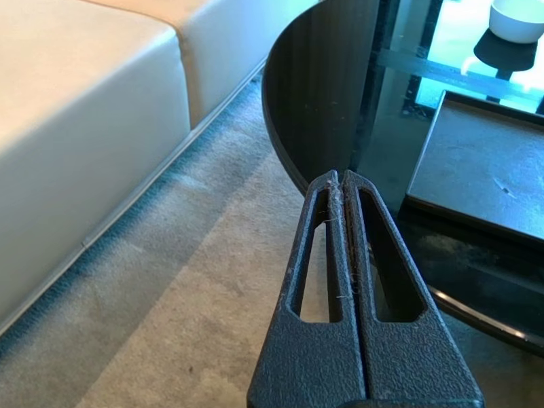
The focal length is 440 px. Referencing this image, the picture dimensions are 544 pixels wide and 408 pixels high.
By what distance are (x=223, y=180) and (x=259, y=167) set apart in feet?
0.337

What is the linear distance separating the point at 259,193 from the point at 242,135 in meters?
0.233

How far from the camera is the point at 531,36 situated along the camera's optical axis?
0.783 metres

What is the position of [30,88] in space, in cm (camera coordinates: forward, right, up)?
(69.9, -36.5, 17.5)

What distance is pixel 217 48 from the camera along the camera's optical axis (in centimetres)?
104.4

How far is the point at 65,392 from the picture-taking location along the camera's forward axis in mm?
794

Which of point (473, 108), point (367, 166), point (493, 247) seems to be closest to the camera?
point (493, 247)

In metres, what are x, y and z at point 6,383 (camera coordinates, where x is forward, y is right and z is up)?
(0.807, -0.468, -0.317)

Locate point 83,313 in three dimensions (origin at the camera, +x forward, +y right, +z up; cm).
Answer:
(90.4, -37.3, -22.0)

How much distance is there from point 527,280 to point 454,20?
2.012 ft

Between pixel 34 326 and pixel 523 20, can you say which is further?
pixel 34 326

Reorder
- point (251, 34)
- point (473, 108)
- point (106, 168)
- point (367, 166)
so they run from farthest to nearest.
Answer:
point (251, 34) → point (106, 168) → point (473, 108) → point (367, 166)

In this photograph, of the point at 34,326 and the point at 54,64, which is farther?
the point at 34,326

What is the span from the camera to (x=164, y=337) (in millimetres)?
868

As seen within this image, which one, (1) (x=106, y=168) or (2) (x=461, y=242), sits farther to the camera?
(1) (x=106, y=168)

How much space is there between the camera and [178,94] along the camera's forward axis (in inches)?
38.87

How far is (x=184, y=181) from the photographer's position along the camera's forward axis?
1162 mm

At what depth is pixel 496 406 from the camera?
2.520 feet

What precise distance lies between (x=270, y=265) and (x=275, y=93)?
0.437 meters

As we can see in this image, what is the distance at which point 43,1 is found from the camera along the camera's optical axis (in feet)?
3.043

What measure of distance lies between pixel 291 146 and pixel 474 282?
0.902 ft

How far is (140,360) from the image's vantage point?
2.740 ft

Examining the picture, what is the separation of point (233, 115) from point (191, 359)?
751 millimetres
